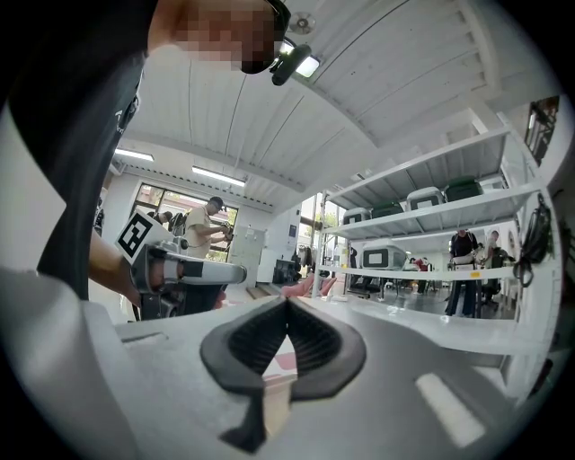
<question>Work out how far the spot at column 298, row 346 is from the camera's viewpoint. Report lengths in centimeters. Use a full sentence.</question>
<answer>Measured from the camera, the spot at column 298, row 346 is 8.5cm away.</answer>
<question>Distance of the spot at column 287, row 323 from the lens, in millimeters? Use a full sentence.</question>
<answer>The distance from the camera to the spot at column 287, row 323 is 98mm.</answer>
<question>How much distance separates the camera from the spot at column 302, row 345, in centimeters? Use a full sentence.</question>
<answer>The spot at column 302, row 345 appears at a camera distance of 8.1cm.</answer>
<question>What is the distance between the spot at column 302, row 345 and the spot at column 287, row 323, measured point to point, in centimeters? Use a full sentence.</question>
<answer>A straight line from the spot at column 302, row 345 to the spot at column 287, row 323 would be 2.1cm long.</answer>
